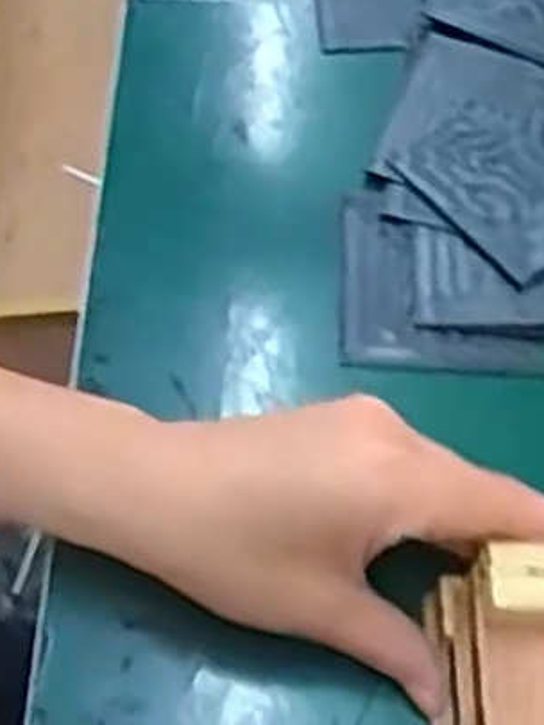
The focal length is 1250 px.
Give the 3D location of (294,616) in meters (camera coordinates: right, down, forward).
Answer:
(0.006, 0.075, 0.383)

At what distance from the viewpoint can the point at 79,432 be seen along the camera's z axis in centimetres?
40.4

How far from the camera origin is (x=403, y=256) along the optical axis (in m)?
0.490

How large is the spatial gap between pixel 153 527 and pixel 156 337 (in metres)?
0.112

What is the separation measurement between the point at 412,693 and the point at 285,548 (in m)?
0.070

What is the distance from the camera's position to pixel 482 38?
53.3cm

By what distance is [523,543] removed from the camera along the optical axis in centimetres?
37.4

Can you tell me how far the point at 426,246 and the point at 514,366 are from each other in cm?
5.8

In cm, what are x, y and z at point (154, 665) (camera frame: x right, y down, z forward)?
(-3.9, 9.8, 41.7)

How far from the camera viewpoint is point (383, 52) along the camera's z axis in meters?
0.543

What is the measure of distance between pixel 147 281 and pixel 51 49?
2.478 feet

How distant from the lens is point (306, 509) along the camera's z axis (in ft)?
1.203

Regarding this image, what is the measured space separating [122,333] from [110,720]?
14.2 cm

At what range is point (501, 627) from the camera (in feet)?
1.241

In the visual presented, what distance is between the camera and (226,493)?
1.229 feet

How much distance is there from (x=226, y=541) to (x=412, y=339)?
0.137 m

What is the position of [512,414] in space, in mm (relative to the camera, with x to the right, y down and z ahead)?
(88, 18, 466)

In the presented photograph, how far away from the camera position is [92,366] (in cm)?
46.9
